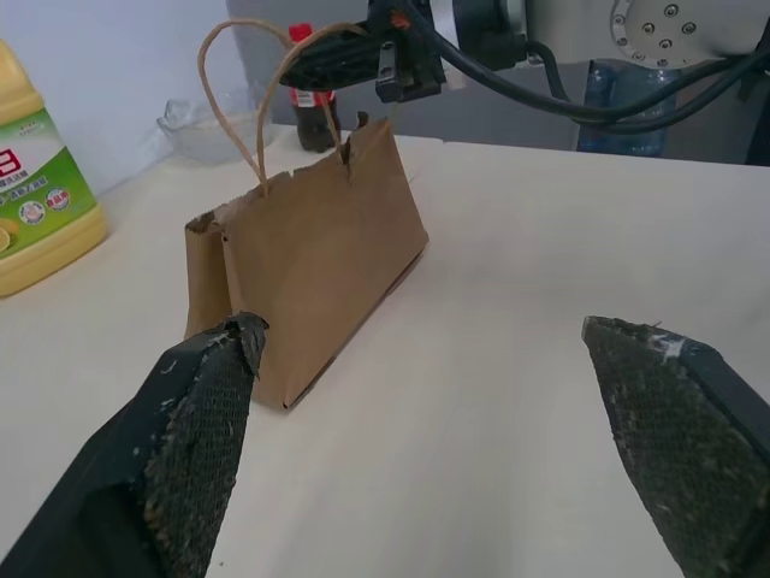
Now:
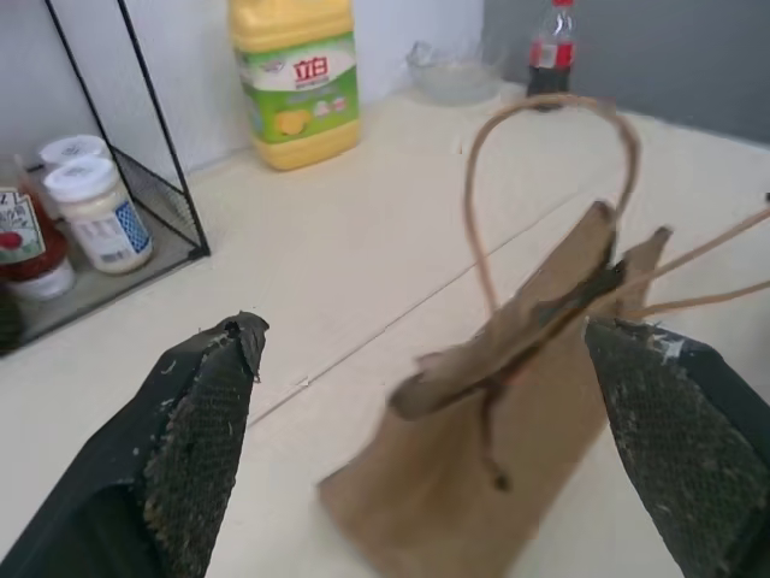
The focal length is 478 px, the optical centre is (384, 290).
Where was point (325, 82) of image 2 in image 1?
[22, 179]
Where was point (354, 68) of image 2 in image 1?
[64, 152]
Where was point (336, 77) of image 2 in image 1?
[38, 169]
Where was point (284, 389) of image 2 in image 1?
out of view
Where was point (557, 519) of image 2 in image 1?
out of view
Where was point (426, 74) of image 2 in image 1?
[181, 136]
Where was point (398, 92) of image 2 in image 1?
[162, 160]
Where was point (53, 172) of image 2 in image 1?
out of view
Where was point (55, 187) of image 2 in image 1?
out of view
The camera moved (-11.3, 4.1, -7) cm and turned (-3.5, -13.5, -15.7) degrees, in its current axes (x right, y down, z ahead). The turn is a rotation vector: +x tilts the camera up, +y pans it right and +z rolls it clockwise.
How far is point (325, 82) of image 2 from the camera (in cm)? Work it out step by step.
Match in image 1: (22, 179)
Lens distortion: small
Corrected for the turn = (22, 179) rotated by (3.5, 13.5, 15.7) degrees = (209, 94)
Parallax in x = 209 - 325 = -116 px
Pixels from centre = 209 - 384 = -175 px
Depth = (focal length × move right - pixels from centre × move ahead) / parallax = (478 × (-11.3) - (-175) × (-7)) / (-116) = (-5401.4 - 1225) / (-116) = -6626.4 / (-116) = 57.1 cm
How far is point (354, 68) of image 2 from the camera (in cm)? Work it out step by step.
Match in image 1: (64, 152)
Lens distortion: small
Corrected for the turn = (64, 152) rotated by (3.5, 13.5, 15.7) degrees = (247, 76)
Parallax in x = 247 - 354 = -107 px
Pixels from centre = 247 - 384 = -137 px
Depth = (focal length × move right - pixels from centre × move ahead) / parallax = (478 × (-11.3) - (-137) × (-7)) / (-107) = (-5401.4 - 959) / (-107) = -6360.4 / (-107) = 59.4 cm
